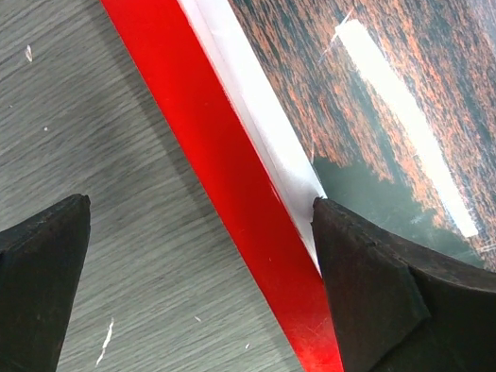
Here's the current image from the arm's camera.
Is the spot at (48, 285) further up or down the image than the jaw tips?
down

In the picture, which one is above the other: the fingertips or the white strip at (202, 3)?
the white strip at (202, 3)

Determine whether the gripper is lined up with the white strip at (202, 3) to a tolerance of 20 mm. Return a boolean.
false

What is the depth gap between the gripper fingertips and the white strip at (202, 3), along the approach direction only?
about 5.0 cm

